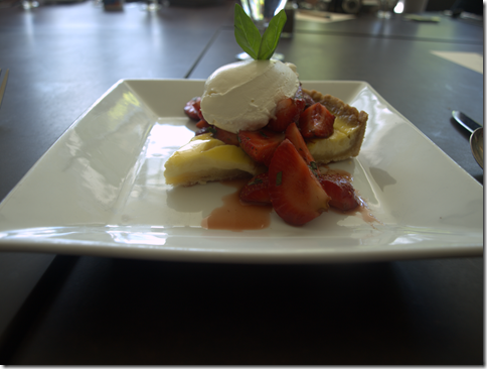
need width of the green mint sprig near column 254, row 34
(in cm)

3

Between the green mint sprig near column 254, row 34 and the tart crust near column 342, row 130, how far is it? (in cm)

7

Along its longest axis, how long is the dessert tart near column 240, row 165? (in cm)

11

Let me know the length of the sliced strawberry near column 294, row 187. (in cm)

4

